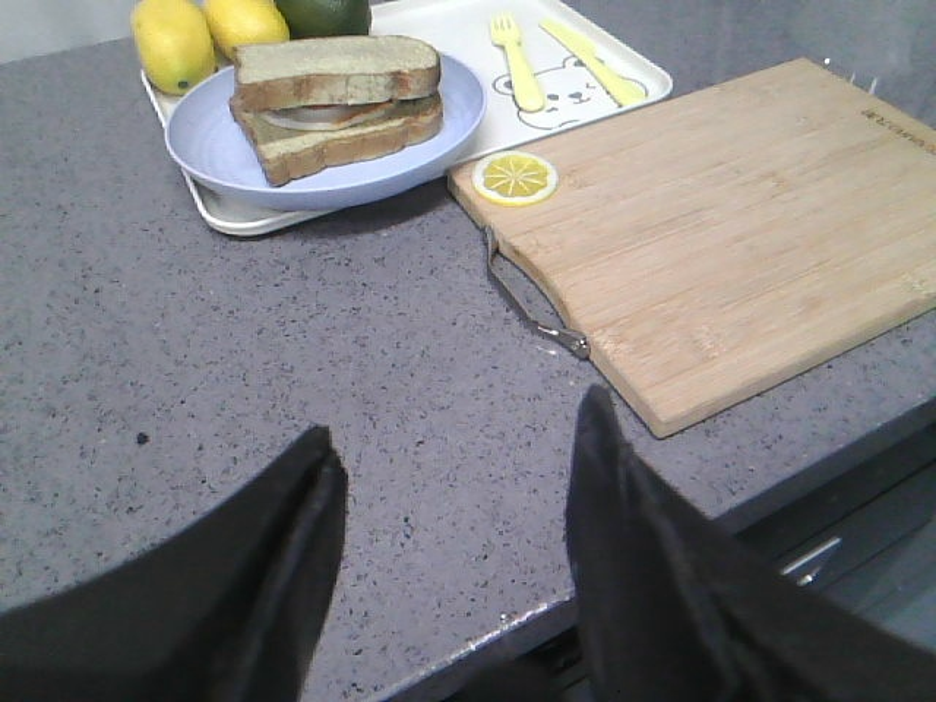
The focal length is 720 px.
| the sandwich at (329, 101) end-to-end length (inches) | 5.8 |
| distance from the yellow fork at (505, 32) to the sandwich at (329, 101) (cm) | 25.3 |
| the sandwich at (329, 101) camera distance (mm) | 467 |
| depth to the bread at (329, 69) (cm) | 47.0 |
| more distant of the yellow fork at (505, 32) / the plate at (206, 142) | yellow fork |
